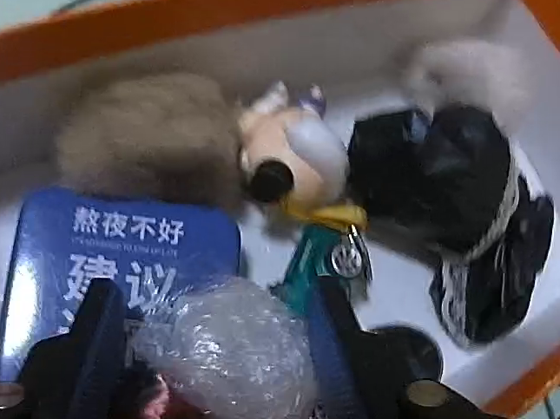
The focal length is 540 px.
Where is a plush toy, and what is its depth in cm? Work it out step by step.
Location: (293, 158)
Edge pixels: (239, 161), (337, 136)
Size in the image = √((337 − 239)² + (161 − 136)²) = 101 px
Actual size ≈ 3.0 cm
Distance = focal length × actual size ÷ size in the image = 540 × 3.0 ÷ 101 = 16.0 cm
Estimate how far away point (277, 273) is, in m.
0.17
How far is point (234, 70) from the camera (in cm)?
16.4
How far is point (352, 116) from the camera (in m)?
0.20
